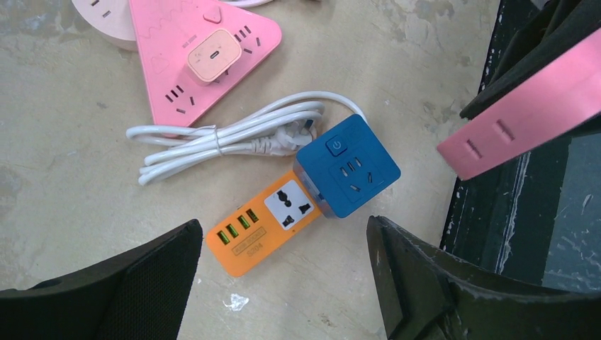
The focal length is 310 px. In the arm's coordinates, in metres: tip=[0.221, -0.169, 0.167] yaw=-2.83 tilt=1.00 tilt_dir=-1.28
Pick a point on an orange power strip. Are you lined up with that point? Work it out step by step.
Orange power strip: pixel (278, 212)
Going straight down, the gripper lands at: (288, 221)
Gap right in the picture ≈ -0.009 m
Gap up in the picture ≈ 0.008 m
Picture right, in the arm's axes = (cos(yaw), sin(yaw)) = (cos(-2.83), sin(-2.83)) = (-0.952, -0.307)
Picture up, in the arm's axes = (-sin(yaw), cos(yaw)) = (0.307, -0.952)
Move = gap right * picture right + gap up * picture up = -0.009 * (-0.952, -0.307) + 0.008 * (0.307, -0.952) = (0.011, -0.005) m
Goal = tip + move = (0.221, -0.169) + (0.011, -0.005) = (0.232, -0.174) m
Distance to move = sqrt(0.011^2 + (-0.005)^2) = 0.012 m
Lined up (within 0.02 m)? 0.012 < 0.02, so yes
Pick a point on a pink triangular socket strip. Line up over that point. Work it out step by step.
Pink triangular socket strip: pixel (553, 102)
Going straight down, the gripper lands at: (288, 221)
Gap right in the picture ≈ 0.066 m
Gap up in the picture ≈ 0.031 m
Picture right, in the arm's axes = (cos(yaw), sin(yaw)) = (cos(-2.83), sin(-2.83)) = (-0.952, -0.307)
Picture up, in the arm's axes = (-sin(yaw), cos(yaw)) = (0.307, -0.952)
Move = gap right * picture right + gap up * picture up = 0.066 * (-0.952, -0.307) + 0.031 * (0.307, -0.952) = (-0.053, -0.050) m
Goal = tip + move = (0.221, -0.169) + (-0.053, -0.050) = (0.168, -0.219) m
Distance to move = sqrt((-0.053)^2 + (-0.050)^2) = 0.073 m
Lined up before moving (within 0.02 m)? 0.073 >= 0.02, so no
